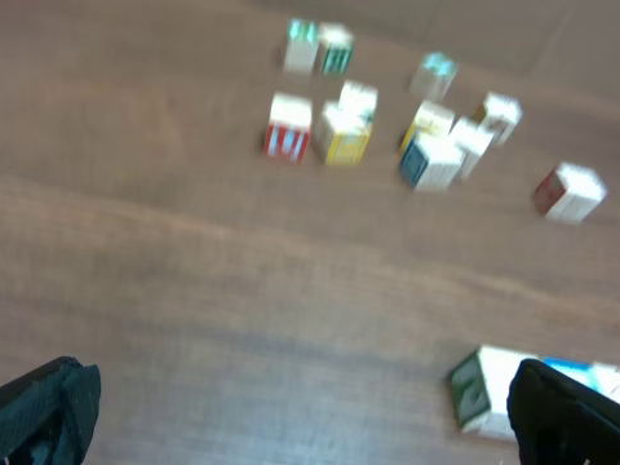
Straight-line distance, point 354,289 to point 58,105?
1: 130 millimeters 2: 68 millimeters 3: 247 millimeters 4: 469 millimeters
3: 247 millimeters
What's the range from the camera to point 354,289?
1: 169 millimeters 2: 523 millimeters 3: 246 millimeters 4: 359 millimeters
3: 246 millimeters
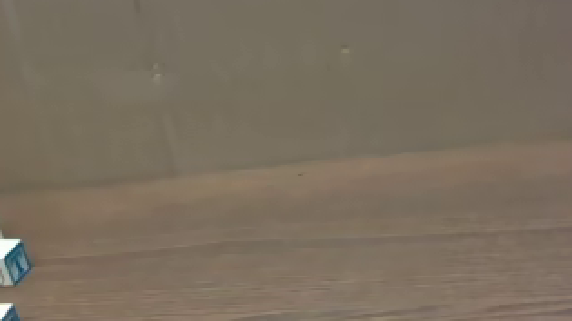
Straight-line distance, point 97,153 to point 494,49?
1: 191 millimeters 2: 41 millimeters 3: 88 millimeters 4: 414 millimeters
4: 414 millimeters
What's the range from the camera to point 364,55?
1: 961 millimeters 2: 1597 millimeters 3: 578 millimeters
3: 578 millimeters
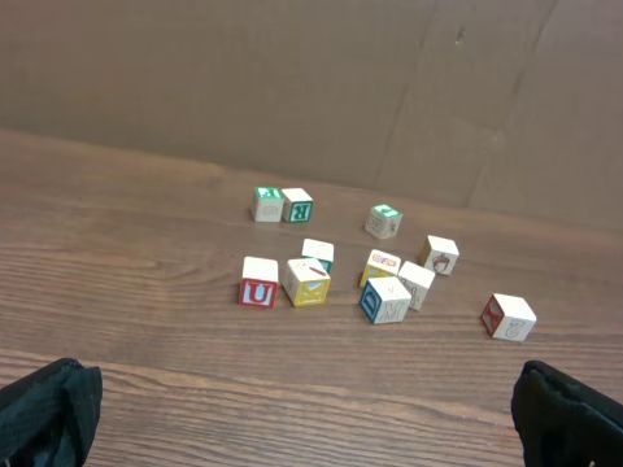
Straight-line distance, point 42,130 to point 491,382?
1: 1161 millimeters 2: 652 millimeters
2: 652 millimeters
What's the range from the camera to point 247,174?
1: 306 millimeters 2: 82 millimeters 3: 158 millimeters 4: 593 millimeters
4: 593 millimeters
